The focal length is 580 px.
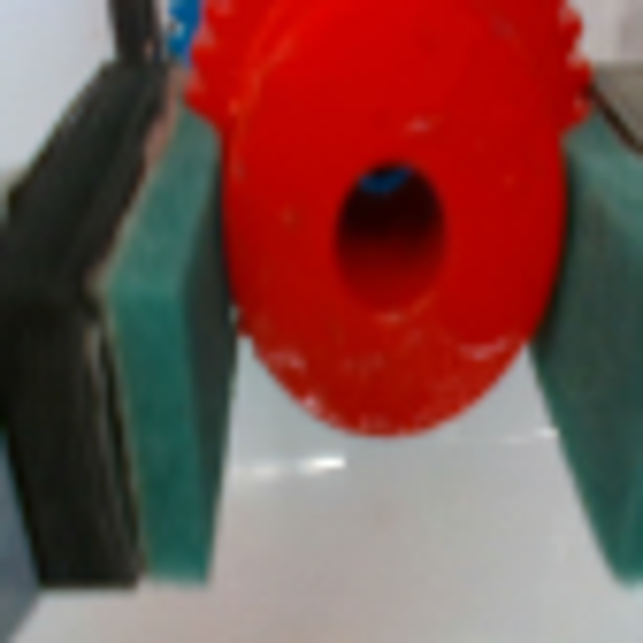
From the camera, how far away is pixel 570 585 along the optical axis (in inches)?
13.47

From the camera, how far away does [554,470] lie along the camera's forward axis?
31.8 cm

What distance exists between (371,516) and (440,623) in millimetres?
101

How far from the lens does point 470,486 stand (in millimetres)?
318

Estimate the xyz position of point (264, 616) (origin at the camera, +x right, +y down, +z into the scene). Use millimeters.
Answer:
(-39, 188, 346)

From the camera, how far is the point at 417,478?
316 mm

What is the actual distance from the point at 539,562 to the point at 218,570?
0.658 ft

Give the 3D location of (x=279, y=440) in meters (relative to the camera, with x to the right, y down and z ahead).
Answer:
(-0.025, 0.064, 0.312)

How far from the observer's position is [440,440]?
0.309 m

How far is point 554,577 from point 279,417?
8.19 inches

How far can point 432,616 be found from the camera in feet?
1.138

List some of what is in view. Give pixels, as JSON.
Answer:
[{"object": "red gear", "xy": [371, 241]}]

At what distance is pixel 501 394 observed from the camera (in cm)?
30.2

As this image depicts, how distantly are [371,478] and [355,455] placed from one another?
0.017m

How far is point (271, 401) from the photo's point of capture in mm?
308
